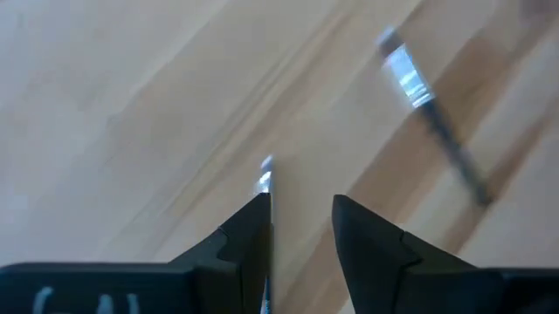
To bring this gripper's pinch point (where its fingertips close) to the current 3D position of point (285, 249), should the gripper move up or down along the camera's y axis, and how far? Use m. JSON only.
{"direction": "down", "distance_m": 0.035}

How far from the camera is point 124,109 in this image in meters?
0.163

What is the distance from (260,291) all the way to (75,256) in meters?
0.130

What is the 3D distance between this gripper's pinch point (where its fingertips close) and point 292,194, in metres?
0.065

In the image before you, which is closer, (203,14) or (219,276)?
(219,276)

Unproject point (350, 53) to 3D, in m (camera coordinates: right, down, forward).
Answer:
(0.045, -0.070, 0.185)

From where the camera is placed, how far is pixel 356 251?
82 mm

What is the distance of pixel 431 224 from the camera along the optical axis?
0.614 feet

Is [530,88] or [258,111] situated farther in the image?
[530,88]

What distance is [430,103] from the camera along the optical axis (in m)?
0.191

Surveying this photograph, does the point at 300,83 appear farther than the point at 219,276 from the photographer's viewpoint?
Yes

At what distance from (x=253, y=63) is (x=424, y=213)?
0.485 ft

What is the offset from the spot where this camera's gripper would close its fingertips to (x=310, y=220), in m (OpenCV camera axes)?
(0.008, 0.018, 0.066)

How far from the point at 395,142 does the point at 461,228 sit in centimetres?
7.5

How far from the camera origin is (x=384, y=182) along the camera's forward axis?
0.603ft

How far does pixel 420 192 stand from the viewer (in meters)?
0.187

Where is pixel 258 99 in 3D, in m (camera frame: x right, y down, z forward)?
(-0.015, -0.037, 0.174)

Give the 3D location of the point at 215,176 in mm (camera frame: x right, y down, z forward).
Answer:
(-39, 10, 168)

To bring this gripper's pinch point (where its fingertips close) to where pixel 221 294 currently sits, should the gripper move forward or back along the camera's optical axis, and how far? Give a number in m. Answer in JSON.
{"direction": "back", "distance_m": 0.067}

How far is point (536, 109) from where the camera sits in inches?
8.03

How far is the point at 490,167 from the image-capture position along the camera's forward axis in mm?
196

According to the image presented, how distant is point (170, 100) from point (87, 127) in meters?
0.048

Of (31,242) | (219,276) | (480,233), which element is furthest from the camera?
(480,233)

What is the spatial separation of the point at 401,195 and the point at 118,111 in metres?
0.182

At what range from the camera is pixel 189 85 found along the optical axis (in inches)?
6.65

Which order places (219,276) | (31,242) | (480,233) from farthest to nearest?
(480,233), (31,242), (219,276)

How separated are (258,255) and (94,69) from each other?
0.155m
